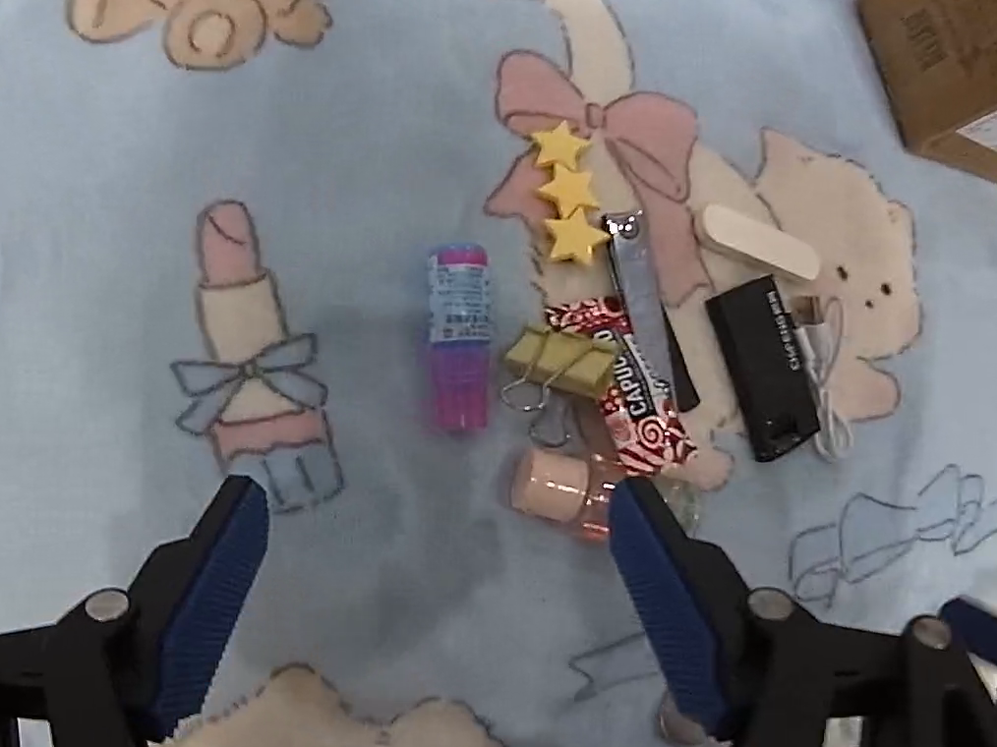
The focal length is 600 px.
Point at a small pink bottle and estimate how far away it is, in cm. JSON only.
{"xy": [558, 488], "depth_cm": 15.8}
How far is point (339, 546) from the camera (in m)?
0.159
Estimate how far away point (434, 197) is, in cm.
18.2
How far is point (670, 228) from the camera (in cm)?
19.6
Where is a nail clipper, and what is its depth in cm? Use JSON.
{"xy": [642, 306], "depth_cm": 18.4}
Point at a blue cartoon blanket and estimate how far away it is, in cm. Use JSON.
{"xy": [52, 227], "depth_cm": 15.5}
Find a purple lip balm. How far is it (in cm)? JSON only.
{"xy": [460, 345], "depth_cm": 16.8}
